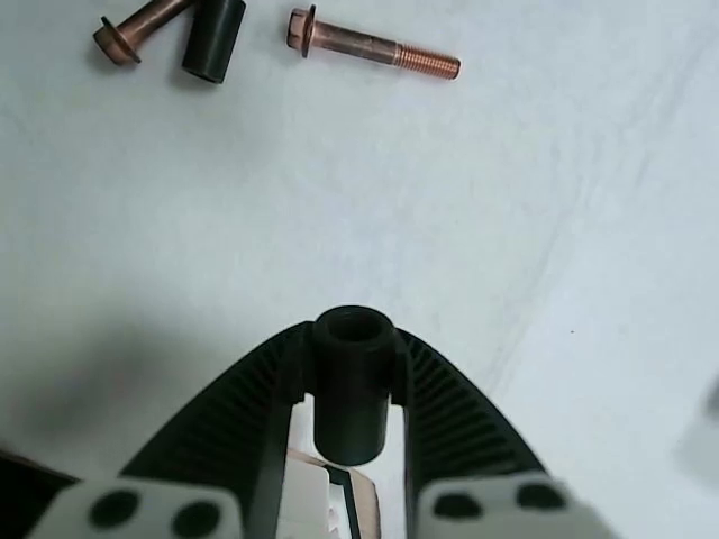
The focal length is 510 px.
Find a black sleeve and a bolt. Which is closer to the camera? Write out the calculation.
Black sleeve: pixel (351, 387), depth ≈ 12.6 cm
Bolt: pixel (376, 46), depth ≈ 21.3 cm
Comparison: 12.6 < 21.3
Closer to the camera: black sleeve
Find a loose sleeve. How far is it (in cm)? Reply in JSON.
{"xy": [215, 37], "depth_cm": 20.3}
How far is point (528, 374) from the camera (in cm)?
24.9
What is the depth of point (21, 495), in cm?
23.2
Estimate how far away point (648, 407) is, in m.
0.255
